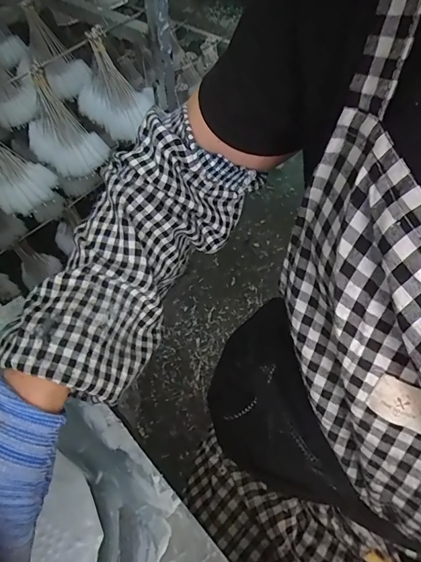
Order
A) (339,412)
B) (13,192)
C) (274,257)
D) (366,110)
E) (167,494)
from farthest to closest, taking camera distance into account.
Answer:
(274,257) → (13,192) → (167,494) → (339,412) → (366,110)

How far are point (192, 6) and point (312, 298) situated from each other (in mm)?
2432

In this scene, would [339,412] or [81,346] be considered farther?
[339,412]

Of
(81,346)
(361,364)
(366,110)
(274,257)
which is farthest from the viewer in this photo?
(274,257)

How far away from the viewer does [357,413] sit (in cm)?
26.3

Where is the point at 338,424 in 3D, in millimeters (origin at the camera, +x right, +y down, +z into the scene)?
(99, 111, 307)

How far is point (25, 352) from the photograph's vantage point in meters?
0.26

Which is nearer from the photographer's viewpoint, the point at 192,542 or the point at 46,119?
the point at 192,542

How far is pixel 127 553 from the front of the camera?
0.32m

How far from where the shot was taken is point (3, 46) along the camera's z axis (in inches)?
38.91

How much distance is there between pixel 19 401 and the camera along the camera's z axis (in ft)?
0.83

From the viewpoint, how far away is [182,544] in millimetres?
317

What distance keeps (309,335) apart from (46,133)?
72.8 cm

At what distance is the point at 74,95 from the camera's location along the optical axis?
923 mm

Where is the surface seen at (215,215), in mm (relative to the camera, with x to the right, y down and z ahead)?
(5, -59, 359)

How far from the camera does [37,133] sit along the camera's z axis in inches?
31.74

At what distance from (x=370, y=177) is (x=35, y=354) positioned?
0.23 metres

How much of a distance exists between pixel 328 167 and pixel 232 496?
0.35 m

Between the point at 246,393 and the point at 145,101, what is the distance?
2.220ft

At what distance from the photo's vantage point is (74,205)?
1.04 m

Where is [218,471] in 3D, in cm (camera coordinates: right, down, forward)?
(0.9, 21.1, 44.0)

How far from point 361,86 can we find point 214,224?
0.18 metres

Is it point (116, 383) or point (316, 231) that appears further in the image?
point (116, 383)
